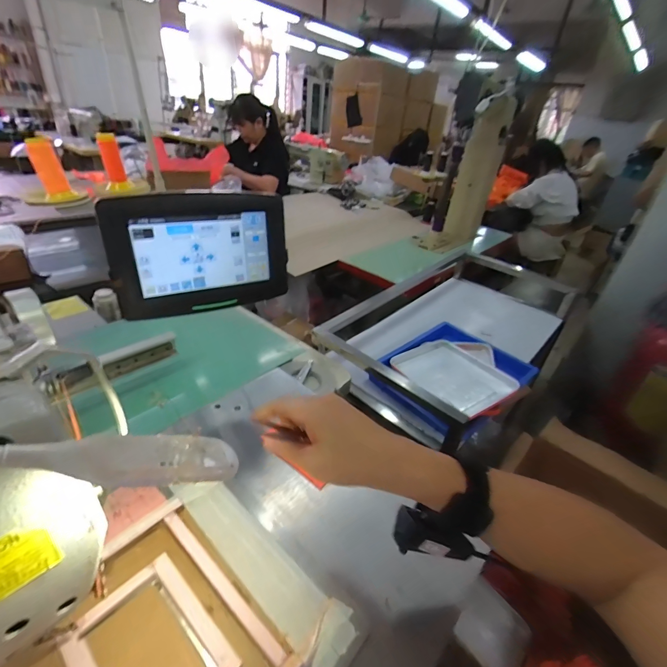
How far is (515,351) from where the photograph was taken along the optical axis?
1441 millimetres

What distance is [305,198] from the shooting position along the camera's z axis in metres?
2.068

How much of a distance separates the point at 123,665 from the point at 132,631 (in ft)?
0.076

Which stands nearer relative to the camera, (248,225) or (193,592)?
(193,592)

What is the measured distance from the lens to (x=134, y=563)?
34.1 cm

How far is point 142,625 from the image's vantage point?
0.306 metres

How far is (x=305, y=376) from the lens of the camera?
2.482ft

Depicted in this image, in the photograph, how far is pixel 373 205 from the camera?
75.13 inches

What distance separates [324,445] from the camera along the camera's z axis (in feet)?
0.975

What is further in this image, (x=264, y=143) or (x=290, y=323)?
(x=264, y=143)

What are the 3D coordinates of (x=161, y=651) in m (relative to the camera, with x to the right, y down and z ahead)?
(-0.141, 0.262, 0.292)

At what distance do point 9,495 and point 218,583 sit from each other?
22.8cm

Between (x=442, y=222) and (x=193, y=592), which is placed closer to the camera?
(x=193, y=592)

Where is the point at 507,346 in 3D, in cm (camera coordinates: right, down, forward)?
(70.6, 5.2, 144.3)

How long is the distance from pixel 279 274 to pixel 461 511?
348mm

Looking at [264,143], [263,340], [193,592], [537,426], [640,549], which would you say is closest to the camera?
[640,549]

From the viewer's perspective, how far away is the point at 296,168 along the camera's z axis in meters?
2.525

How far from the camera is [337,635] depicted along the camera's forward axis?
31.2 centimetres

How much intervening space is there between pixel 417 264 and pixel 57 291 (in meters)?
1.495

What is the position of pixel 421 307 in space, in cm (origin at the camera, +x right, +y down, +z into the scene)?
(40.5, -12.1, 164.1)

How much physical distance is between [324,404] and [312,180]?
2528 millimetres

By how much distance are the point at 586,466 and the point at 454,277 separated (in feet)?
2.540

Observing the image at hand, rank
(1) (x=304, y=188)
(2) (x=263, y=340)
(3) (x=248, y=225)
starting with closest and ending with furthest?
(3) (x=248, y=225) < (2) (x=263, y=340) < (1) (x=304, y=188)
